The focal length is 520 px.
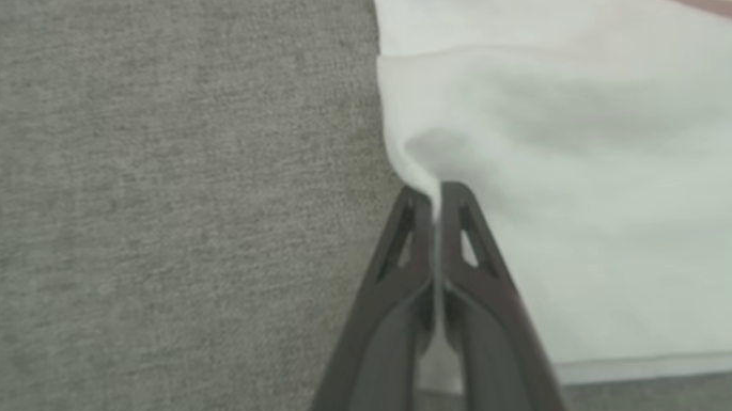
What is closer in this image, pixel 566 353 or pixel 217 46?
pixel 566 353

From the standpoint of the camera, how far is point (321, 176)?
11.5cm

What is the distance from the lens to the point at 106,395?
4.30 inches

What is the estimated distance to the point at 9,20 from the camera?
0.439 ft

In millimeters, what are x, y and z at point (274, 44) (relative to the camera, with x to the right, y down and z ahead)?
(-21, -38, 124)

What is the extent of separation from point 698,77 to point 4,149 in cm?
15.4

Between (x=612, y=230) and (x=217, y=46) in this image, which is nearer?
(x=612, y=230)

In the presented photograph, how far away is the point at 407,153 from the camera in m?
0.104

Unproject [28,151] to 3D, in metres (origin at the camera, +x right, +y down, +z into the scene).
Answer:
(-0.072, -0.012, 0.123)

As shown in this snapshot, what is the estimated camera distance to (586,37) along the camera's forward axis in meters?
0.110

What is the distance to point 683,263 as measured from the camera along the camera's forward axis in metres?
0.102

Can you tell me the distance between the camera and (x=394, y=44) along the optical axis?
11.7 cm

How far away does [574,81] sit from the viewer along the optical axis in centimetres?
10.5

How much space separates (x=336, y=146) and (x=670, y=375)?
0.084m

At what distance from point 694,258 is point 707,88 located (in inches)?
1.51

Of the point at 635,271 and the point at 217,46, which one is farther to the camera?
the point at 217,46

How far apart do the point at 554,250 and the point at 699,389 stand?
4.1 cm

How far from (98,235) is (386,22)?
76 millimetres

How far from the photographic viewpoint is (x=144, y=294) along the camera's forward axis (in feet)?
0.370

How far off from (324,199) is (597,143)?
6.0 centimetres

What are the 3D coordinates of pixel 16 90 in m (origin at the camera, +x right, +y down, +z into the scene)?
(-0.079, -0.026, 0.128)
